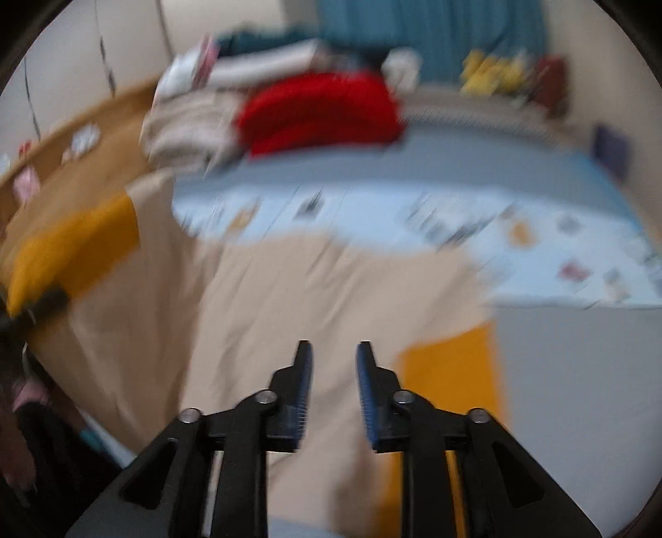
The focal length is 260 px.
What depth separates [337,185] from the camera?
605 mm

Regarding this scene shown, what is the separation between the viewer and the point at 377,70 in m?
0.722

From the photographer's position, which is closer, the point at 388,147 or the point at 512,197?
the point at 512,197

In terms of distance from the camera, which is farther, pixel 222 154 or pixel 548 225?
pixel 222 154

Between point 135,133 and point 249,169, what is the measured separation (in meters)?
0.773

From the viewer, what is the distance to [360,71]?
28.89 inches

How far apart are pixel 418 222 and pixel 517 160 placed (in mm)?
550

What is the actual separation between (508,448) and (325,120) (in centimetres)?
85.1

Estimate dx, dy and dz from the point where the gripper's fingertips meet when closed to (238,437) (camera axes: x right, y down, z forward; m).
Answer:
(-0.027, 0.007, -0.071)

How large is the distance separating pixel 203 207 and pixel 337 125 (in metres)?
0.482

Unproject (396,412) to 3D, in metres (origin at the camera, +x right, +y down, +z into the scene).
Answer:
(0.021, 0.043, 0.073)

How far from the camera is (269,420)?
0.234 feet

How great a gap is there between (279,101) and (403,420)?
86.8 cm

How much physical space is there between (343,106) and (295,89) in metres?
0.168

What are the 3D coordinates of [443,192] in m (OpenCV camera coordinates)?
(0.252, -0.200, 0.518)

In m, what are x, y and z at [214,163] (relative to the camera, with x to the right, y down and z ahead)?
(-0.451, -0.451, 0.839)

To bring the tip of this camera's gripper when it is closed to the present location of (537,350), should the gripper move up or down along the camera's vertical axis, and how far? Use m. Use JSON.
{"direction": "down", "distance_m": 0.054}

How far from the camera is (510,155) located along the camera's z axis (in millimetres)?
642

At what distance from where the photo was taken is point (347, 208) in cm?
52.3

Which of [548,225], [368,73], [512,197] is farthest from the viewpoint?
[368,73]

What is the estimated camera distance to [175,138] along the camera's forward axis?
0.802 meters

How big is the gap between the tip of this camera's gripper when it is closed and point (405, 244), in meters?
0.329

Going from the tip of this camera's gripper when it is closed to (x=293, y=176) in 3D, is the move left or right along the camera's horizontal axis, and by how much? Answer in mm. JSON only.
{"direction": "left", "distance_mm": 110}

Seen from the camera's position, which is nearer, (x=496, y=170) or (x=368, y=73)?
(x=496, y=170)

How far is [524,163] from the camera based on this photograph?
1.948 feet

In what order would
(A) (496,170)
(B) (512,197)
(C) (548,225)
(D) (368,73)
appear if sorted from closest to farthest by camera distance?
(C) (548,225)
(B) (512,197)
(A) (496,170)
(D) (368,73)

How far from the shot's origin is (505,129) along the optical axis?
2.810ft
